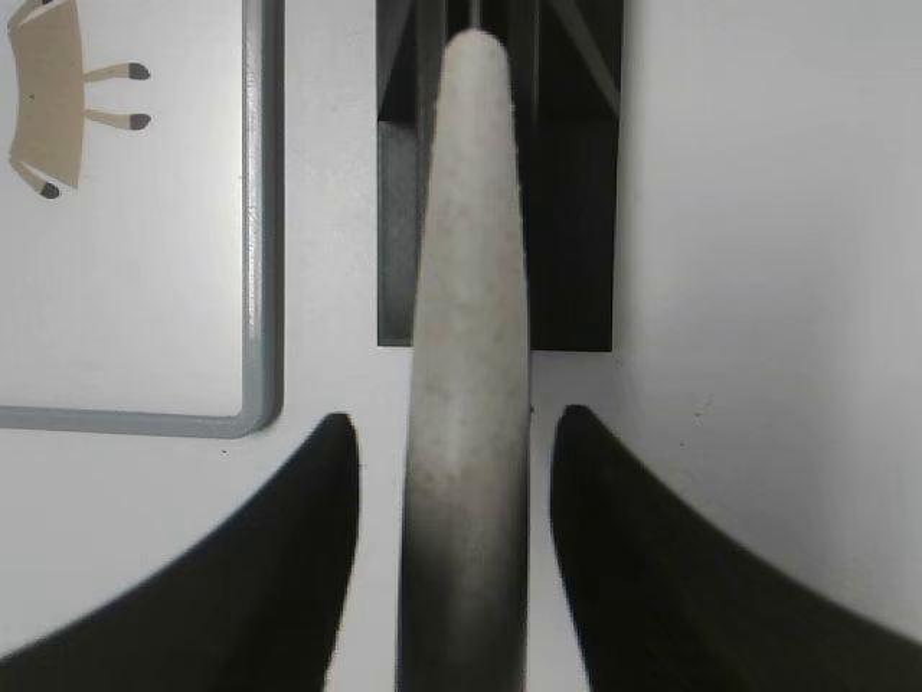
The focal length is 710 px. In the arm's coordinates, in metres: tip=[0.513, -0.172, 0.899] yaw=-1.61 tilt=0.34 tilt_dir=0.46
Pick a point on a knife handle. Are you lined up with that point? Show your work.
Knife handle: pixel (468, 362)
Where the gripper would land: (457, 468)
Error right in the image ≈ 0.005 m
Error up in the image ≈ 0.022 m
Image right, in the arm's axes = (cos(yaw), sin(yaw)) = (cos(-1.61), sin(-1.61)) = (-0.039, -0.999)
Image up, in the arm's axes = (-sin(yaw), cos(yaw)) = (0.999, -0.039)
Move = error right * image right + error up * image up = 0.005 * (-0.039, -0.999) + 0.022 * (0.999, -0.039) = (0.022, -0.006) m
Target = tip + move = (0.513, -0.172) + (0.022, -0.006) = (0.535, -0.178) m
Length of the move = sqrt(0.022^2 + (-0.006)^2) = 0.023 m
Lined up (within 0.02 m)? 0.023 >= 0.02, so no
